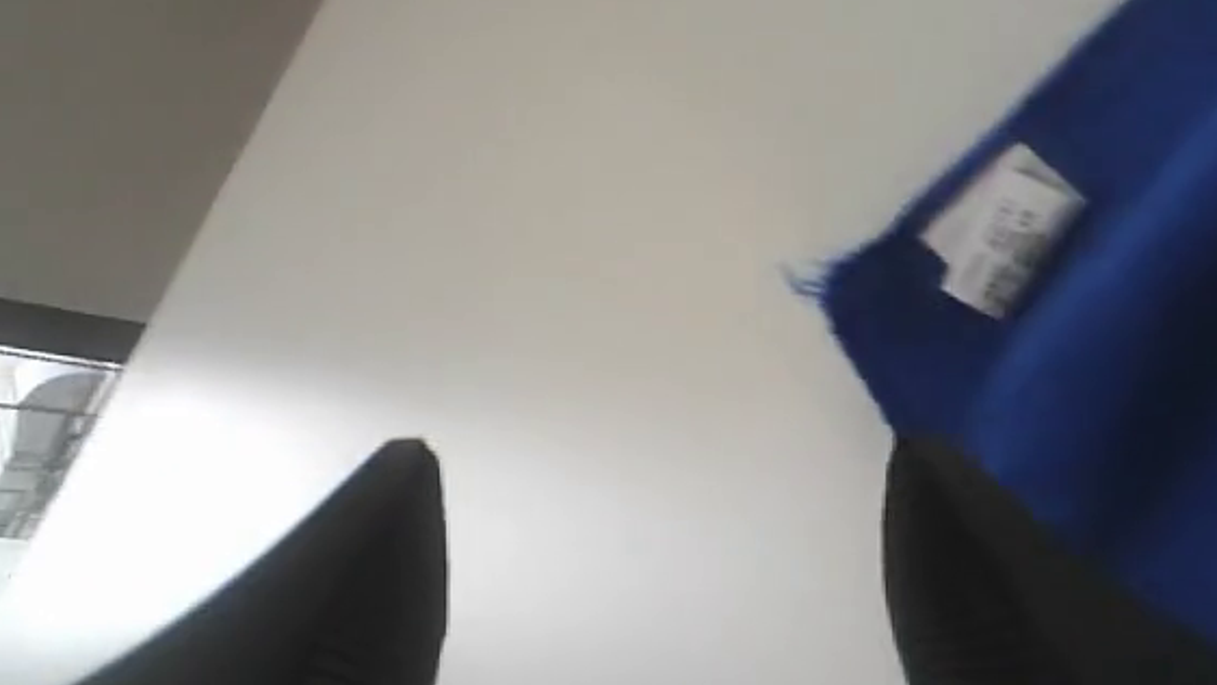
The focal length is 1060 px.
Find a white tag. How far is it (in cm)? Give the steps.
Pixel: (1003, 259)
Endpoints: (945, 294), (1053, 169)
Span in pixels = sqrt((1053 - 945)**2 + (294 - 169)**2) = 165 px
True span ~ 3.0 cm
Distance = focal length * true span / span in pixels = 1060 * 3.0 / 165 = 19.3 cm
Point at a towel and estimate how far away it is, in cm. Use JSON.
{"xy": [1172, 345], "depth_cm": 16.9}
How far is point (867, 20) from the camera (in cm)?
23.4
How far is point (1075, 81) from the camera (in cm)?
19.5
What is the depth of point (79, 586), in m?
0.46
